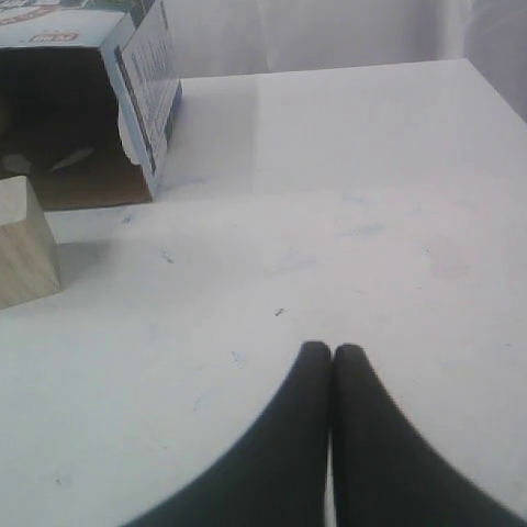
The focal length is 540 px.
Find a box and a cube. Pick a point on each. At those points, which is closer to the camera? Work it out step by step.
Box: at (147, 67), depth ≈ 48.0 cm
Cube: at (15, 242), depth ≈ 35.4 cm
Depths: 35.4 < 48.0
Answer: cube
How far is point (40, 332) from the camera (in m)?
0.357
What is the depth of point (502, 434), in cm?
27.1
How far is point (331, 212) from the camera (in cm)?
44.4
